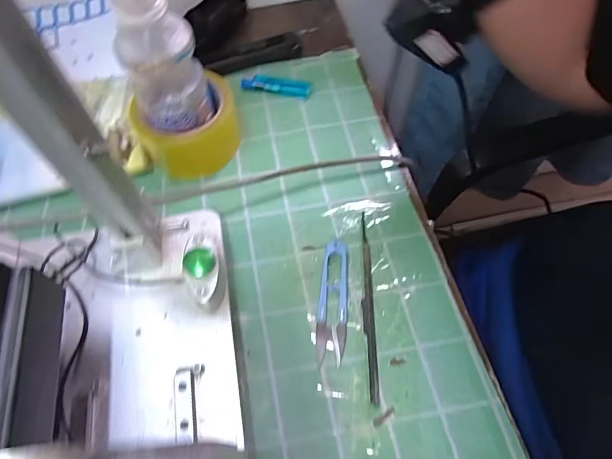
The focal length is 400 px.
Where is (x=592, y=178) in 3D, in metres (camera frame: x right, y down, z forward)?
(0.569, -0.099, 0.832)

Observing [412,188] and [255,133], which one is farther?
[255,133]

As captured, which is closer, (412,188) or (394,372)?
(394,372)

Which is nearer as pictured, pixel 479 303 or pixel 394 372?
pixel 394 372

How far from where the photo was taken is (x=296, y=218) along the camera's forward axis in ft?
1.22

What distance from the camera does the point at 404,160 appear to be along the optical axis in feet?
1.31

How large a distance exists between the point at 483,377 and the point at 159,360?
24.3 cm

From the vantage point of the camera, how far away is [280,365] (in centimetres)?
30.5

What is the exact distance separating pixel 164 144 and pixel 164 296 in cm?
14.2

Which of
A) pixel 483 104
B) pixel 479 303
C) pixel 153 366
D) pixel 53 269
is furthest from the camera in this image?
pixel 483 104

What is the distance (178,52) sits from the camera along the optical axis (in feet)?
1.05

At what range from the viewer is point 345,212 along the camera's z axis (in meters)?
0.37

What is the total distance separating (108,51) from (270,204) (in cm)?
27.3

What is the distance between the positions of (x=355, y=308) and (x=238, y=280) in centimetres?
10.1

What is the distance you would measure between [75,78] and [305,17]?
0.953ft

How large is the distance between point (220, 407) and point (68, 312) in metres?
0.15

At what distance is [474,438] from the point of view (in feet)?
0.92

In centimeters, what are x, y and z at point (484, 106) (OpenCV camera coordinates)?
(25.5, -17.5, 59.8)

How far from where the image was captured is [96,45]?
1.518ft

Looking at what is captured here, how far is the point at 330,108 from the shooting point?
1.451 feet

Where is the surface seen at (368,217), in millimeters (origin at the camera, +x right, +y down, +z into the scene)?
(57, -11, 374)

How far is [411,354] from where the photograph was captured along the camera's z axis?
30.9 cm

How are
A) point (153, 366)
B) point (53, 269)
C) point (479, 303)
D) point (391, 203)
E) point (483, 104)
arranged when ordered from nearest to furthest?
point (153, 366) < point (53, 269) < point (391, 203) < point (479, 303) < point (483, 104)
